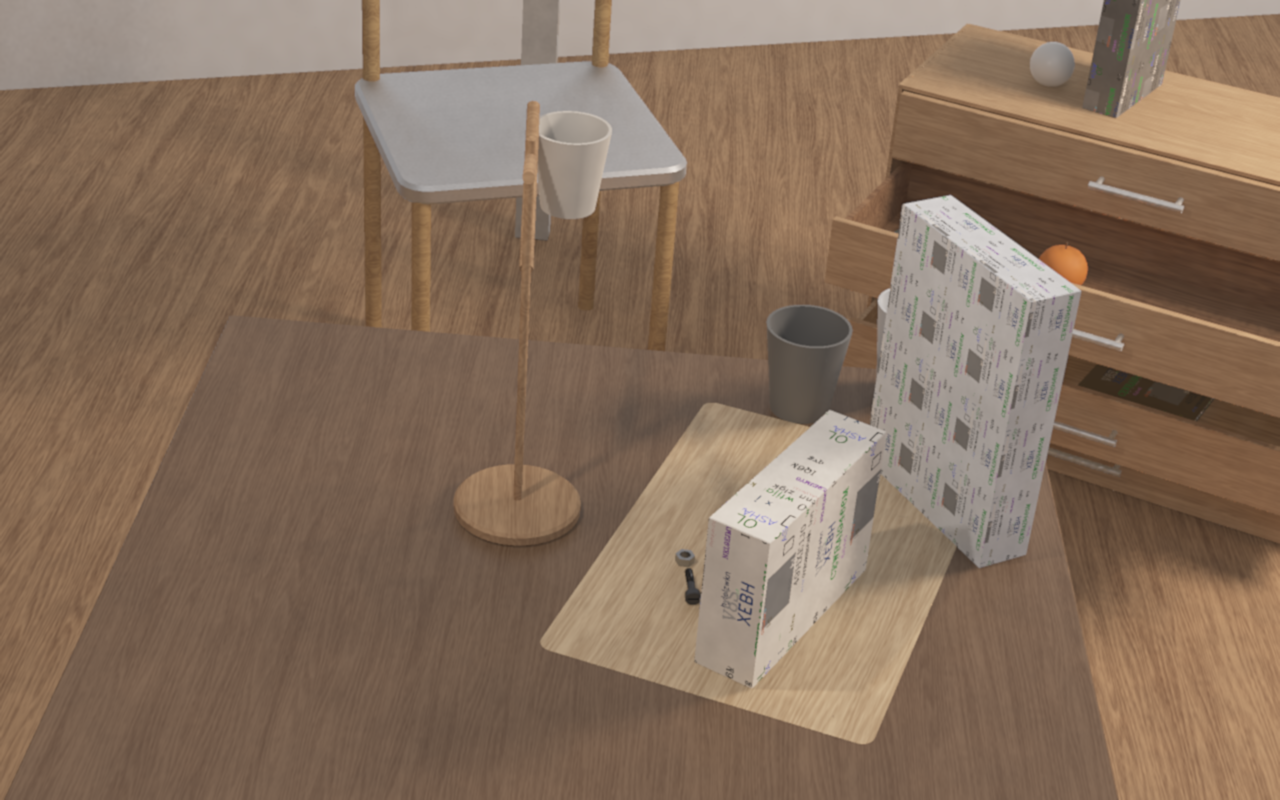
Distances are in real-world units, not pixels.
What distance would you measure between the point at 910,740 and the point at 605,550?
356 mm

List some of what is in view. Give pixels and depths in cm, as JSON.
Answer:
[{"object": "cup", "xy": [805, 360], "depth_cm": 200.6}]

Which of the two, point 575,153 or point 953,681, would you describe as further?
point 575,153

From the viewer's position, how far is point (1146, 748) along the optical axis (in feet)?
8.521

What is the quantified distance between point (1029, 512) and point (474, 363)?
622 millimetres

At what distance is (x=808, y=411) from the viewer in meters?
2.050

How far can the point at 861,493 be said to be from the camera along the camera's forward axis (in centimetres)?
176.6

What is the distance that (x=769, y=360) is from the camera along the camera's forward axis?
6.705 ft

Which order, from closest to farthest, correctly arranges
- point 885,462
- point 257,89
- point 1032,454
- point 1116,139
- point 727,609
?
point 727,609, point 1032,454, point 885,462, point 1116,139, point 257,89

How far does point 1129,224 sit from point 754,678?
4.950 ft

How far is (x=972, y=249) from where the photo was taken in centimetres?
178.7

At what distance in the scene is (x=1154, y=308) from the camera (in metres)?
2.675

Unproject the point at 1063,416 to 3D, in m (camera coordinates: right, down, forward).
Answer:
(0.635, 0.025, 2.957)

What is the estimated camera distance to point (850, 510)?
1.756 meters

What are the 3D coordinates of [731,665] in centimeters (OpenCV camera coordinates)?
(7.9, 22.8, 169.7)

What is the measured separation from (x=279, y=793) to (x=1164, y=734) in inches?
57.41

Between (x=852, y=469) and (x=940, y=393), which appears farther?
(x=940, y=393)

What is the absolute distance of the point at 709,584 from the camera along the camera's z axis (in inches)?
65.77
